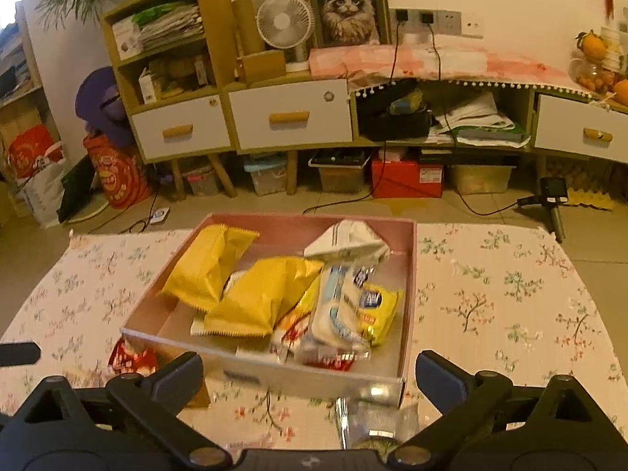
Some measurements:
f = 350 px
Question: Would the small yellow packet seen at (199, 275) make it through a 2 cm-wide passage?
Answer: No

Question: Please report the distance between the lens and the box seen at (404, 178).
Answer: About 102.0 cm

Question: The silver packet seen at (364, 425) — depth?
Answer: About 22.4 cm

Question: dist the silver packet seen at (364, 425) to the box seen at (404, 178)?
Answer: About 92.7 cm

